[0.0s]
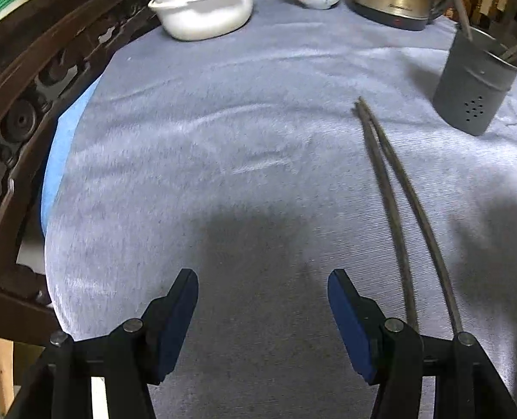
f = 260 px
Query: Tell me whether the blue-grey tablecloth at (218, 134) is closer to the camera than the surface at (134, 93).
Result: Yep
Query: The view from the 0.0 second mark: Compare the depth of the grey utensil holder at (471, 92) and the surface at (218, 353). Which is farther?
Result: The grey utensil holder at (471, 92)
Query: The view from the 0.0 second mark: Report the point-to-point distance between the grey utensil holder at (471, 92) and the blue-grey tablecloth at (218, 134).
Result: About 25.0 cm
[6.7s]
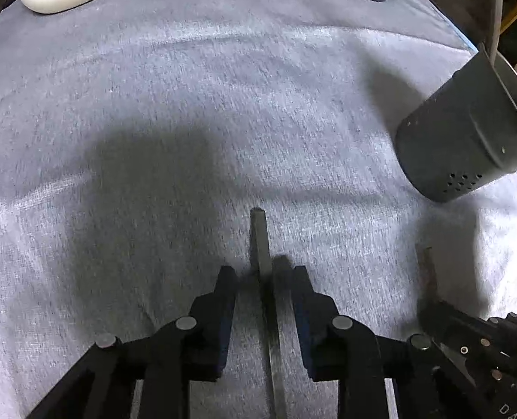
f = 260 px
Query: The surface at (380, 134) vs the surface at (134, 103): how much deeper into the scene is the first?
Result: About 2.8 cm
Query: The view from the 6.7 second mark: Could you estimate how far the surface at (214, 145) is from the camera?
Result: About 13.9 cm
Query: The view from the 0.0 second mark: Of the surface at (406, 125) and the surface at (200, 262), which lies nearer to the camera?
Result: The surface at (200, 262)
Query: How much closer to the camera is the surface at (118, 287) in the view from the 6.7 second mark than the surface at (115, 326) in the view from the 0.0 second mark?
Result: 4.6 cm
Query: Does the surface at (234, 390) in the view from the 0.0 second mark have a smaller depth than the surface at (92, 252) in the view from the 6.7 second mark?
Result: Nope
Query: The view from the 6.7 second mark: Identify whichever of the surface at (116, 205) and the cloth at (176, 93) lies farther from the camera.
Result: The cloth at (176, 93)
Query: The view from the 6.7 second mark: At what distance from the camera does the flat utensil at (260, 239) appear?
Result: About 12.9 cm
